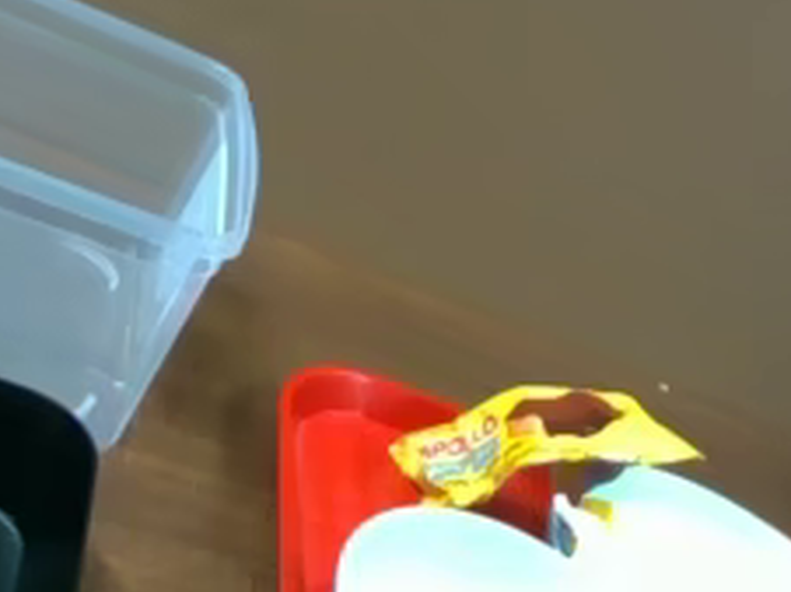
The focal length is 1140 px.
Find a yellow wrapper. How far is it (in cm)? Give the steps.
Pixel: (540, 425)
Opposite edges: (399, 465), (645, 415)
Size in pixels = sqrt((645 - 399)^2 + (465 - 415)^2) = 251 px
Real size: about 9.9 cm
Distance = focal length * real size / size in pixels = 1140 * 9.9 / 251 = 45.0 cm
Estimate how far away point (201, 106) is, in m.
0.491
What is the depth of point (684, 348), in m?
0.684
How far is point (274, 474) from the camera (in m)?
0.435
